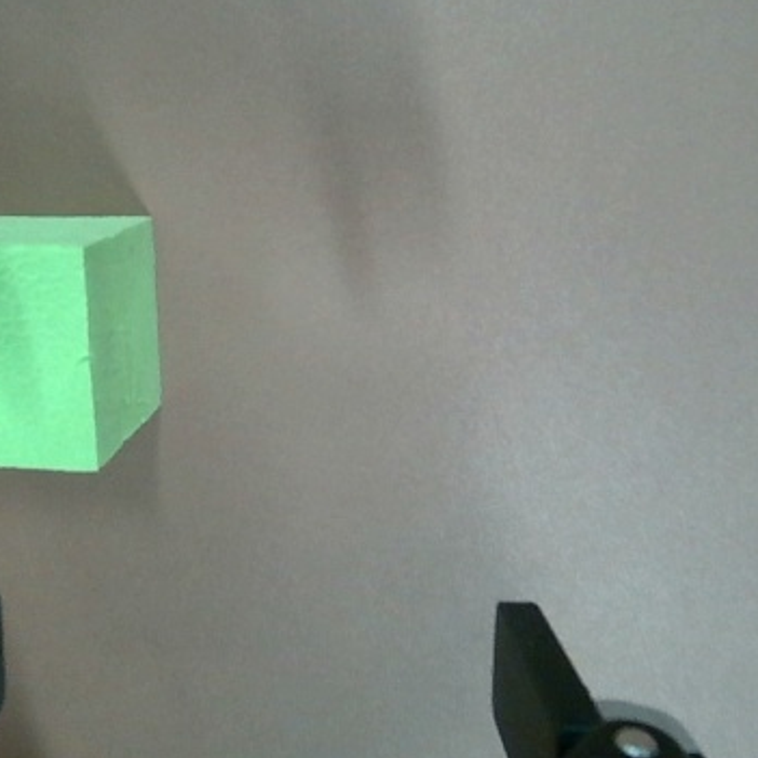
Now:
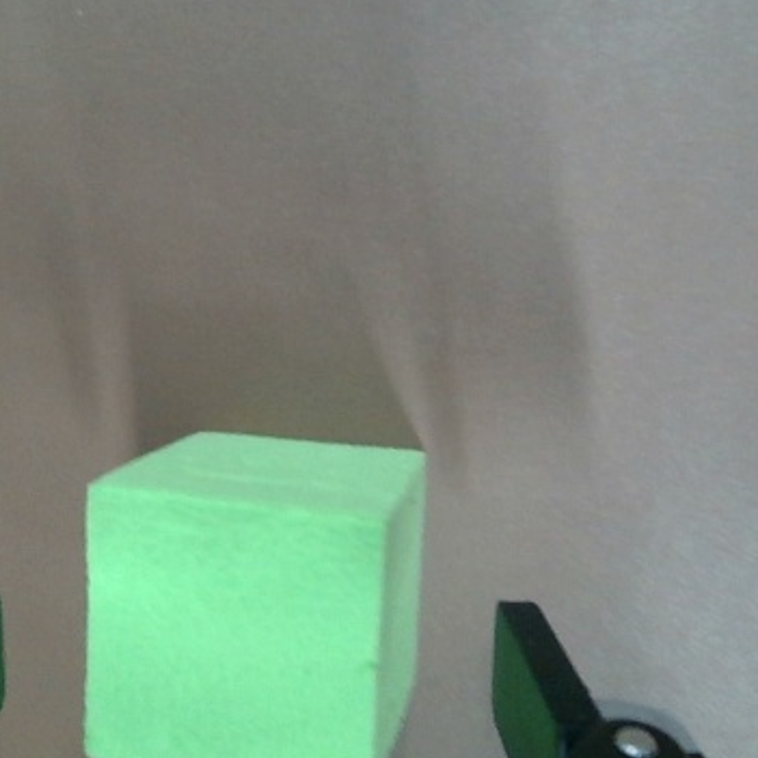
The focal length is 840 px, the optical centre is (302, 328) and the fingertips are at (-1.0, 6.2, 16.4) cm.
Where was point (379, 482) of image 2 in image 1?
[95, 231]
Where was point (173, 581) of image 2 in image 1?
out of view
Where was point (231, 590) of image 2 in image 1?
out of view
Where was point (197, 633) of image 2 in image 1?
out of view
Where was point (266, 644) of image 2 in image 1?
[6, 353]
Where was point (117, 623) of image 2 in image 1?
out of view
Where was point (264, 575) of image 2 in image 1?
out of view
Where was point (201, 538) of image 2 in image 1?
out of view
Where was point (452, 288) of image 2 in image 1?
[162, 77]
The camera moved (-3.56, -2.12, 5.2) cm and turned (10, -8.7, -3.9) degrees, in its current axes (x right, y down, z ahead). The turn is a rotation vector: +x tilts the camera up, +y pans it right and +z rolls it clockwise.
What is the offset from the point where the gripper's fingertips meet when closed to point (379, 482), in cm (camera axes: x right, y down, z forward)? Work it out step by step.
Same point in image 1: (95, 231)
Lens distortion: small
With the camera's turn undone = (95, 231) rotated by (-10, 8.7, 3.9) degrees = (229, 370)
Parallax in x = 229 - 379 = -150 px
Pixels from centre = 229 - 302 = -73 px
Depth = (focal length * move right - pixels from centre * move ahead) / parallax = (840 * (-3.56) - (-73) * 5.2) / (-150) = (-2990.4 - (-379.6)) / (-150) = -2610.8 / (-150) = 17.4 cm
Right of the camera = (x - centre x) * depth / focal length = (379 - 302) * 17.4 / 840 = 1.6 cm
Down from the camera = (y - centre y) * depth / focal length = (482 - 328) * 17.4 / 840 = 3.2 cm
Offset = (right, down, depth) - fingertips = (1.6, 3.2, 17.4) - (-1.0, 6.2, 16.4) = (2.6, -3.0, 1.0) cm
Between the fingers? no
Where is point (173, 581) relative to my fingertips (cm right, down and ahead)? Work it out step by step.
Same point in image 1: out of view, so can't triangulate
Depth by eye ≈ 16.2 cm
Right of the camera = (x - centre x) * depth / focal length = (173 - 302) * 16.2 / 840 = -2.5 cm
Down from the camera = (y - centre y) * depth / focal length = (581 - 328) * 16.2 / 840 = 4.9 cm
Offset = (right, down, depth) - fingertips = (-2.5, 4.9, 16.2) - (-1.0, 6.2, 16.4) = (-1.5, -1.3, -0.2) cm
Between the fingers? maybe
